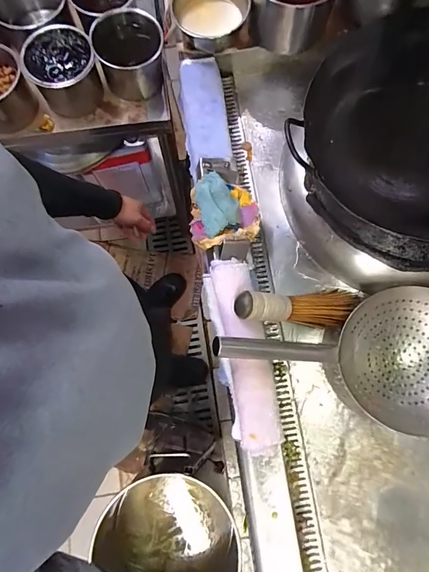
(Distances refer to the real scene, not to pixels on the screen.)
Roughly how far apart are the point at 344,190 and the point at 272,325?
29.8 cm

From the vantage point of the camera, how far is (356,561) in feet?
2.060

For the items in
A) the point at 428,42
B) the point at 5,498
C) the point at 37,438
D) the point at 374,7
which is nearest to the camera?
the point at 5,498

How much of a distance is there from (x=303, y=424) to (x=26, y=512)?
59.2 centimetres

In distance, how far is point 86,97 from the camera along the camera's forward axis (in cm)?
83.7

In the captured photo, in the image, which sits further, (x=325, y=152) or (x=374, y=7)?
(x=374, y=7)

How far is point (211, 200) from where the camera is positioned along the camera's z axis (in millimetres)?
665

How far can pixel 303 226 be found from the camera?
73.4 cm

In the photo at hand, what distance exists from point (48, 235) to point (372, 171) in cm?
57.5

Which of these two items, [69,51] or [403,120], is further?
[69,51]

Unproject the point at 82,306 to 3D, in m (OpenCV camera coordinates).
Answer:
(-0.119, 0.018, 0.313)

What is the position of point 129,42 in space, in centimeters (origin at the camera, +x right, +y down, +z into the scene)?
(-19.7, -57.0, 81.4)

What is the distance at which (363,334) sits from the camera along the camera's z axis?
67.1 cm

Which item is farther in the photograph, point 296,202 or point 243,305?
point 296,202

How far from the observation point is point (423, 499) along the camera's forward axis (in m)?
0.644

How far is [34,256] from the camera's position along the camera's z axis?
0.950 feet

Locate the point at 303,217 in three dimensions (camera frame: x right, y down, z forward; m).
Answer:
(0.185, -0.142, 0.722)

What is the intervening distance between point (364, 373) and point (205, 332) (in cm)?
86.6

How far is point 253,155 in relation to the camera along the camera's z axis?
2.682 feet

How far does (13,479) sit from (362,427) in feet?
2.136

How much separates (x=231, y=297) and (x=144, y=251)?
0.985 m

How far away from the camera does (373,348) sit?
2.247 ft

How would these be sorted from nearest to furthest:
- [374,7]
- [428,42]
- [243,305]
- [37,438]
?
[37,438]
[243,305]
[428,42]
[374,7]
